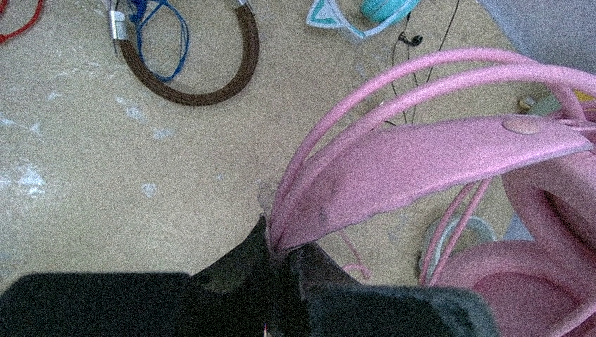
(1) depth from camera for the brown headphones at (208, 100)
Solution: Somewhere near 35.5 cm.
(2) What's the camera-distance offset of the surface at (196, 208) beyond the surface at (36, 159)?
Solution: Roughly 8.3 cm farther from the camera.
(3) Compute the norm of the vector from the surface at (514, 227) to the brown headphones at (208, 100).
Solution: Roughly 78.5 cm in a straight line.
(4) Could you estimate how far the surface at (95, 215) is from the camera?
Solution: The camera is 34.6 cm from the surface at (95, 215).
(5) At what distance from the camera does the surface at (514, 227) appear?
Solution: 74.8 cm from the camera.
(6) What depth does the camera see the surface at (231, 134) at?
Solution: 39.6 cm or so.
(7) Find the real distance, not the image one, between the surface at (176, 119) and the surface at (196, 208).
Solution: roughly 11.6 cm
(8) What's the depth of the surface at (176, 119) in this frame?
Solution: I'd say 36.4 cm.
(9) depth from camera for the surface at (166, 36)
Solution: It's about 34.2 cm away.
